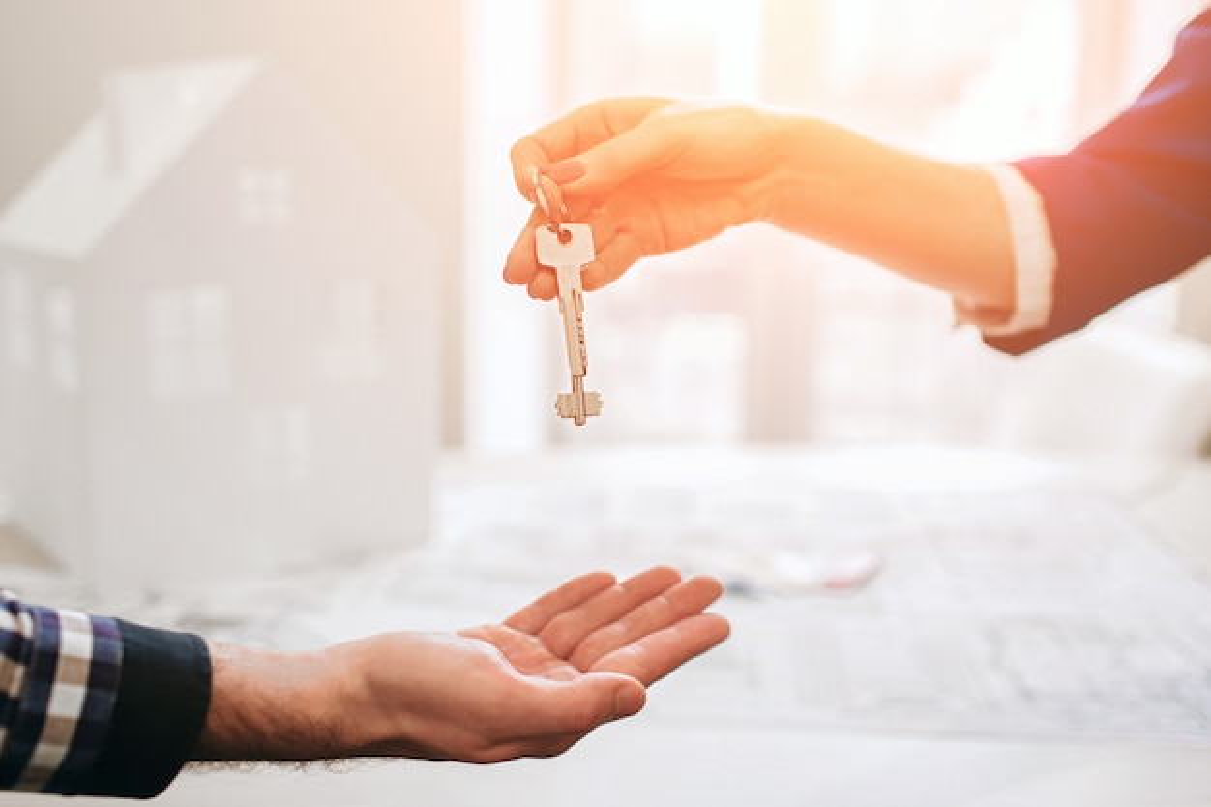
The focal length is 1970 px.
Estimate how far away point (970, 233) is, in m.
1.03
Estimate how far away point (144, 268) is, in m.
1.22
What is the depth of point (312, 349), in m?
1.32
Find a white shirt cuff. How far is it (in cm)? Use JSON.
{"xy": [1024, 260], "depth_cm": 102.7}
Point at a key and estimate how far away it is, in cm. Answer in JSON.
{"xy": [571, 308], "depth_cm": 91.6}
